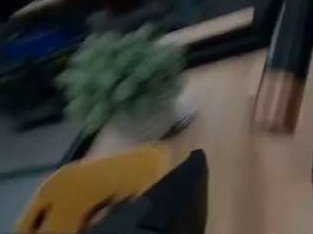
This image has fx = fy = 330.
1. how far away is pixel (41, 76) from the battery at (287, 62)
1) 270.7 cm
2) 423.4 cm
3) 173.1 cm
1
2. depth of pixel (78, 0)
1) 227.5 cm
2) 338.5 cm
2
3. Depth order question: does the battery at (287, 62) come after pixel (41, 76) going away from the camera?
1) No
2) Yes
1
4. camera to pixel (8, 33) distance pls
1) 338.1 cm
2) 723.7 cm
1
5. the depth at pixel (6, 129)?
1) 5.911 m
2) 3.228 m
2
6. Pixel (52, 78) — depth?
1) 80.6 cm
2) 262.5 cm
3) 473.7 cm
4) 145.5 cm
2
